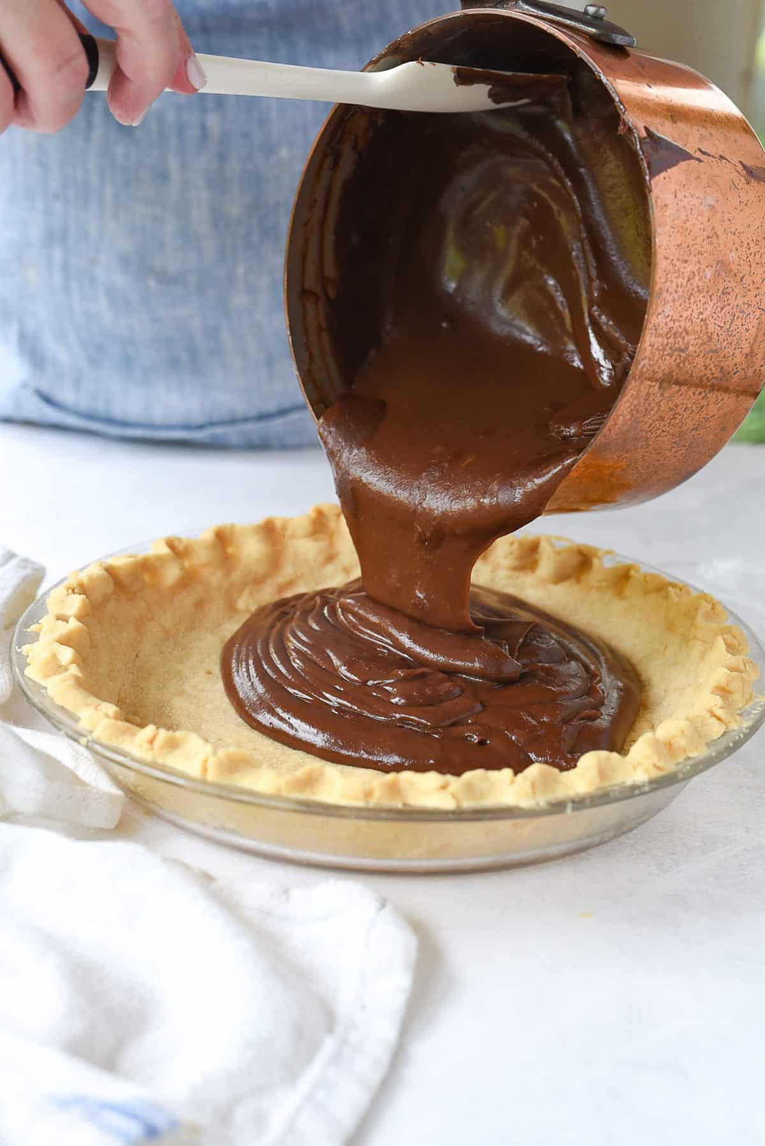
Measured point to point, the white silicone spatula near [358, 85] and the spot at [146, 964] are 30.7 cm apart.
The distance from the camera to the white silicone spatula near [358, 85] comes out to 65.0 cm.
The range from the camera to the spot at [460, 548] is 69.3 cm.
